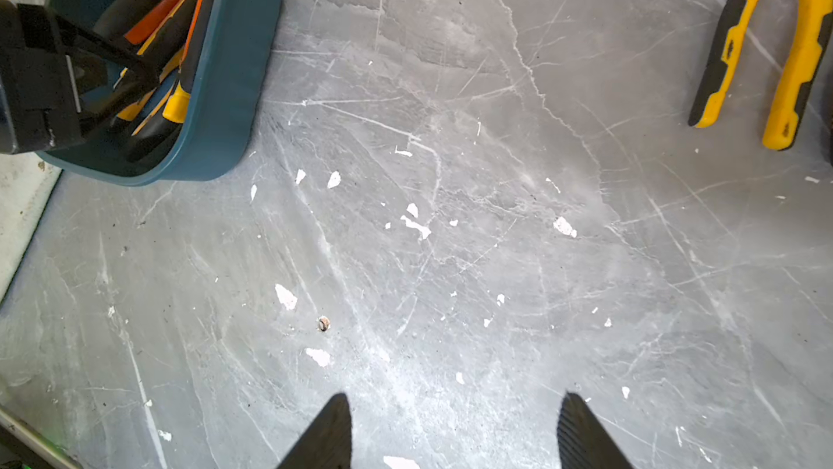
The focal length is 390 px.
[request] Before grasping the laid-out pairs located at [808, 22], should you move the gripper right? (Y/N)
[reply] Y
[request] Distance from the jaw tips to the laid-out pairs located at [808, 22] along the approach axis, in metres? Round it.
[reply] Estimated 0.17m.
